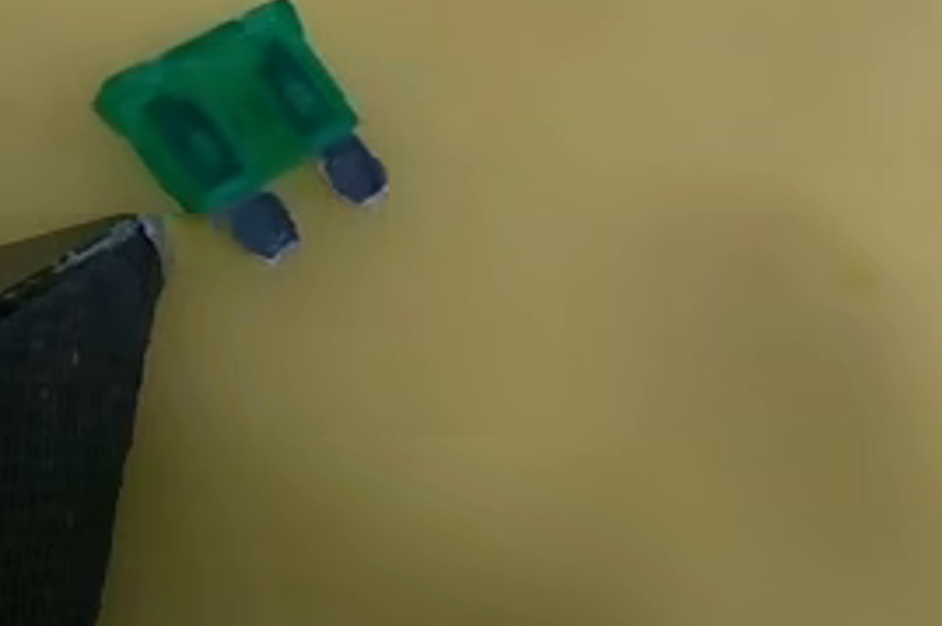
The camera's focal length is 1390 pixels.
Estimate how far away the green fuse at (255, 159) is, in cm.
10.9
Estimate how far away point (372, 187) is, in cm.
11.5
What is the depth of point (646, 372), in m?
0.117
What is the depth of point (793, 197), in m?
0.133
